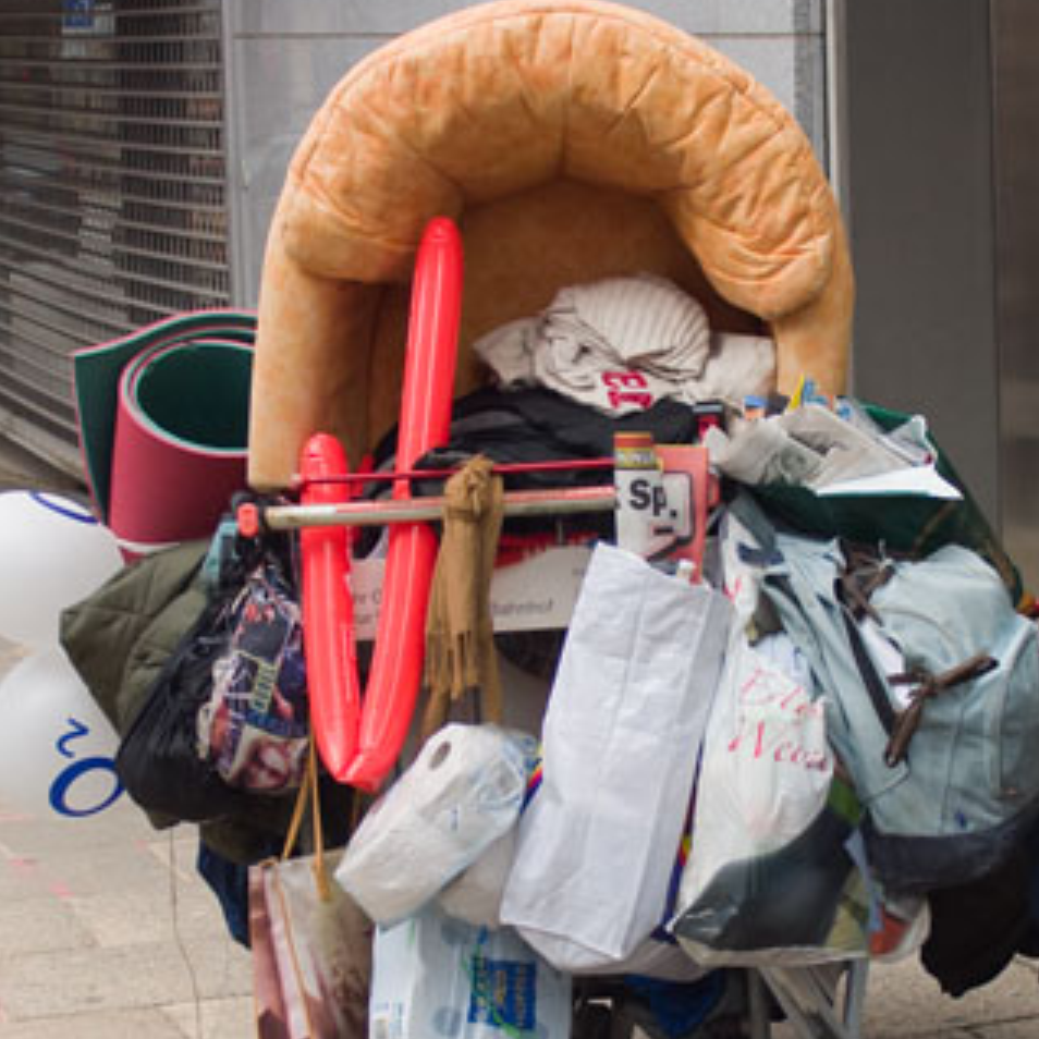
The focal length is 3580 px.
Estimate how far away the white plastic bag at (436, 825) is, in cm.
490.2
